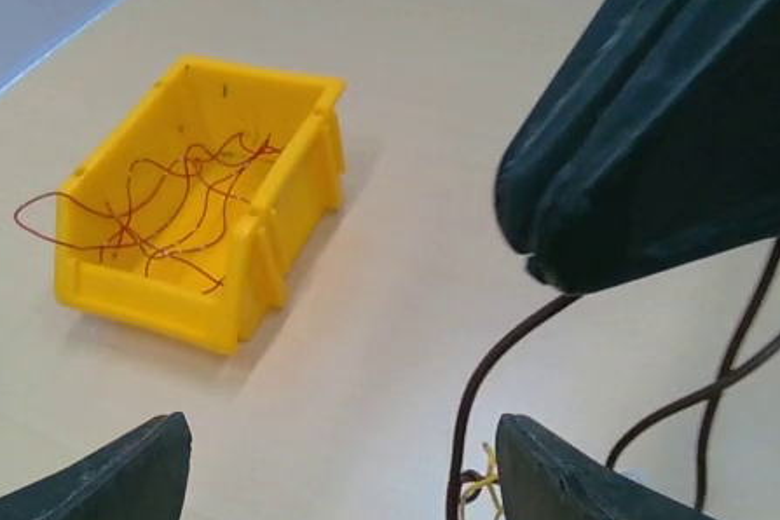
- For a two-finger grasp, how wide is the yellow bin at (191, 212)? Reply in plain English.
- The yellow bin at (191, 212) is roughly 137 millimetres across.
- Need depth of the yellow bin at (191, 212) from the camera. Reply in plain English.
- The yellow bin at (191, 212) sits 466 millimetres from the camera.
